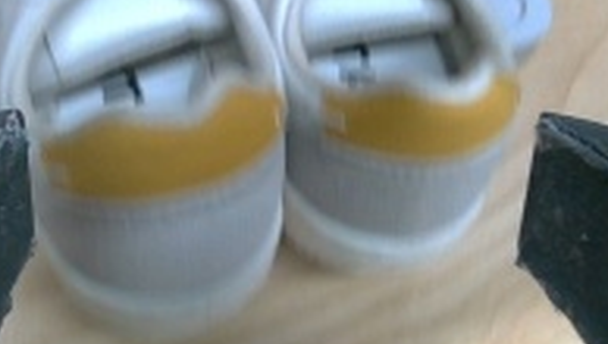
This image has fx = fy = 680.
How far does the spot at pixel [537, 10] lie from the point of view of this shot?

256mm

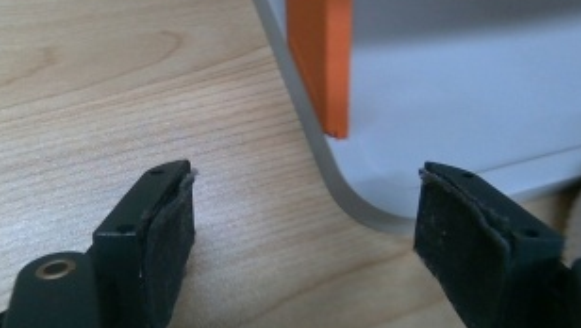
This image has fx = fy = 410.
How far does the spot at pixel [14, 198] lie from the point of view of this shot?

107mm

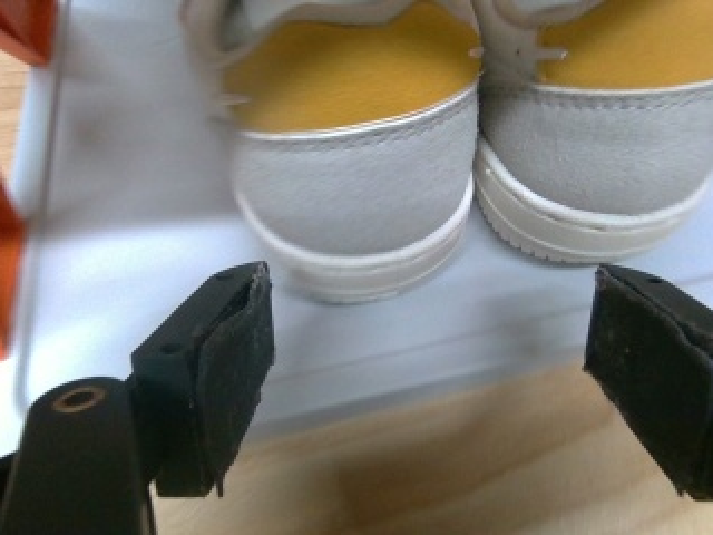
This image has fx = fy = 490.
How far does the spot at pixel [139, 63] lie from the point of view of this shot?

182mm

